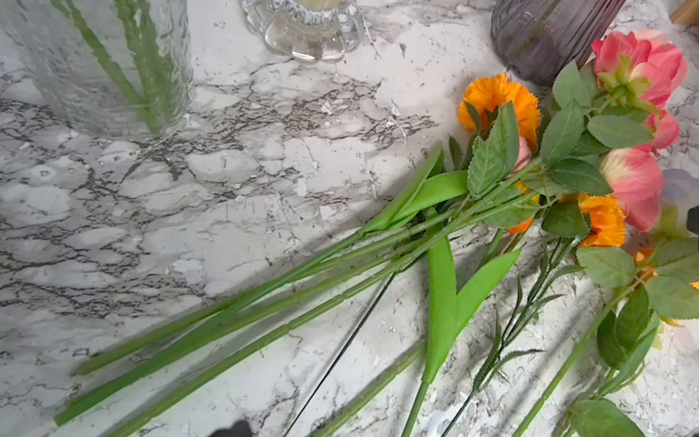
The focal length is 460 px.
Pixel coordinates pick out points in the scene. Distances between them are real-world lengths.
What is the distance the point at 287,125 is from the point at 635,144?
0.878ft

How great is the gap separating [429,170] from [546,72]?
0.173m

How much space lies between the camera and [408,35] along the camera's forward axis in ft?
1.369

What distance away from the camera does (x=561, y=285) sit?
1.179 ft

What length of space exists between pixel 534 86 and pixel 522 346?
24.0 cm

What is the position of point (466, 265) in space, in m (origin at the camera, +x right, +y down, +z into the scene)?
(0.090, 0.034, 0.346)

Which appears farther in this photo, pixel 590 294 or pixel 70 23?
pixel 590 294

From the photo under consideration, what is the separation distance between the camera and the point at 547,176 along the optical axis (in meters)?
0.333

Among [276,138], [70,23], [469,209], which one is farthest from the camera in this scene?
[276,138]

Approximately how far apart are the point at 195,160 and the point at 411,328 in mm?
175

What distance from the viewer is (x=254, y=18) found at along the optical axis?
376 millimetres

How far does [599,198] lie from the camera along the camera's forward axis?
1.063 ft

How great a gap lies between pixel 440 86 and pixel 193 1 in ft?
0.653

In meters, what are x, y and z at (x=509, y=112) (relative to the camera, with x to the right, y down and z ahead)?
(0.122, -0.075, 0.333)

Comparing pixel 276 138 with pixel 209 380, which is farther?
pixel 276 138

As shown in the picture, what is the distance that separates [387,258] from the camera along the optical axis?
321 mm

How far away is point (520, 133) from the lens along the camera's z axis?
356 millimetres

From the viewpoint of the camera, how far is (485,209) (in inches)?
12.98

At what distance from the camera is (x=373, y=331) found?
31.8cm

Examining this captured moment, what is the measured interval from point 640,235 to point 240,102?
32.7 cm

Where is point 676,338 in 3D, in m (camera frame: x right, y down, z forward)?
(0.293, 0.104, 0.368)

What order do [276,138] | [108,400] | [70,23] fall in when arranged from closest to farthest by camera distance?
[70,23] → [108,400] → [276,138]

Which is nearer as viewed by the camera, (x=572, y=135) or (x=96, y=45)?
(x=96, y=45)
